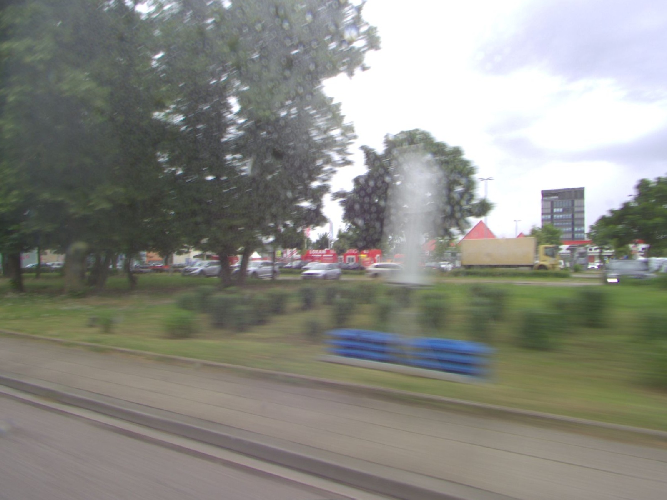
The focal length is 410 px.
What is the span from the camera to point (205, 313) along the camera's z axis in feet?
38.1

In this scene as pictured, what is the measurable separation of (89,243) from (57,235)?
1722 mm

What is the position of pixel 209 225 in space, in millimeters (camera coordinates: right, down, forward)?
(-5942, -1144, 19382)

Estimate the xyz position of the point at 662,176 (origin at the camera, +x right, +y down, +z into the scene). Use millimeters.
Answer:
(25312, -5424, 32235)

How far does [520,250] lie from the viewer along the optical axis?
129 ft

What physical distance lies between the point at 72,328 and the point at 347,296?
6238 mm

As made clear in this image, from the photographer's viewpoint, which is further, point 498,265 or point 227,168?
point 498,265

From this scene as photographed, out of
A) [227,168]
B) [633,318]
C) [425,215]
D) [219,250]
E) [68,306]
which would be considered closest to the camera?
[425,215]

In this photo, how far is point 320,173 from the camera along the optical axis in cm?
2732

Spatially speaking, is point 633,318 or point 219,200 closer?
point 633,318

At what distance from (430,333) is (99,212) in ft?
48.7

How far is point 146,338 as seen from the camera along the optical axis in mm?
7609

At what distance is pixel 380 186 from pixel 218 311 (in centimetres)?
1403

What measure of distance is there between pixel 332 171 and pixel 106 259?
12.3m

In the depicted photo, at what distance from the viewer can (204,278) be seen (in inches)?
1166

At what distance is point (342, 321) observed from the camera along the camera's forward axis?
354 inches

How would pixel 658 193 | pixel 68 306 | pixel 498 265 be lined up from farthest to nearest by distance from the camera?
pixel 498 265
pixel 658 193
pixel 68 306

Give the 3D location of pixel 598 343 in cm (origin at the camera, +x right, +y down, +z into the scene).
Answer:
(461, 157, 722)

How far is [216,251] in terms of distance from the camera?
18519 mm

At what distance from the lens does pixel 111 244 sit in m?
17.7

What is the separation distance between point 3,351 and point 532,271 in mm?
40087

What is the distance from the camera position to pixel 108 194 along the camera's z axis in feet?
54.8

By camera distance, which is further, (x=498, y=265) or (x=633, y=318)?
(x=498, y=265)
